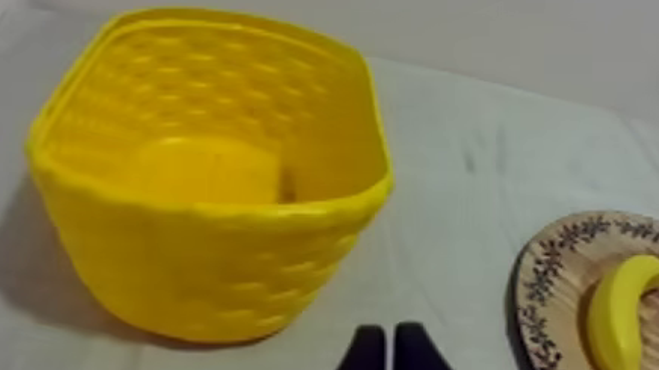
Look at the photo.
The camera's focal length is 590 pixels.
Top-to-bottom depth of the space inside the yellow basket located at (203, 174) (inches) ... 4.4
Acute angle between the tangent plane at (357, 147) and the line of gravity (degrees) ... 10
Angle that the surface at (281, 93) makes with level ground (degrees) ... 81
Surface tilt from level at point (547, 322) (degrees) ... 4
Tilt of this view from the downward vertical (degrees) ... 54
